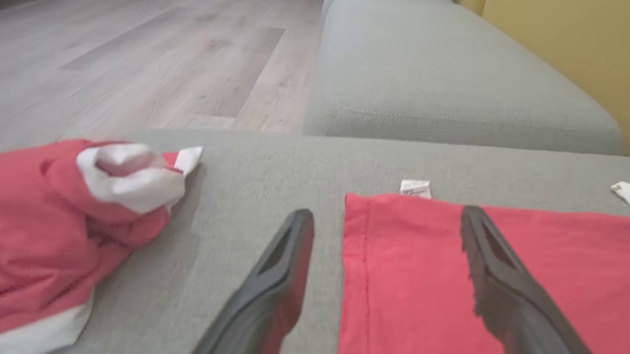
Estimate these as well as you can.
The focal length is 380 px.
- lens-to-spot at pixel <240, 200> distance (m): 0.33
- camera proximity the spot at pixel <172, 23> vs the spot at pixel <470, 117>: spot at pixel <470, 117>
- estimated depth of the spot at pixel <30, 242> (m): 0.22
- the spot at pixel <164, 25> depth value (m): 2.22
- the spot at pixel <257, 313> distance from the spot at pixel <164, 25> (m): 2.43
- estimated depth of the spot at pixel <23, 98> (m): 1.37
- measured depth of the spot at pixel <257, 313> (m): 0.07
